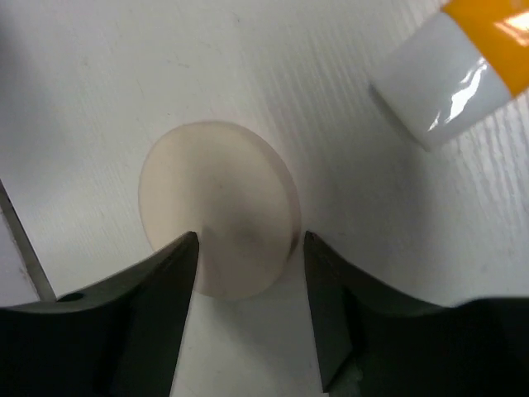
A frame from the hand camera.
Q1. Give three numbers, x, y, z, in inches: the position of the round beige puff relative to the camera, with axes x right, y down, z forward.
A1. [-1.0, -0.1, 5.9]

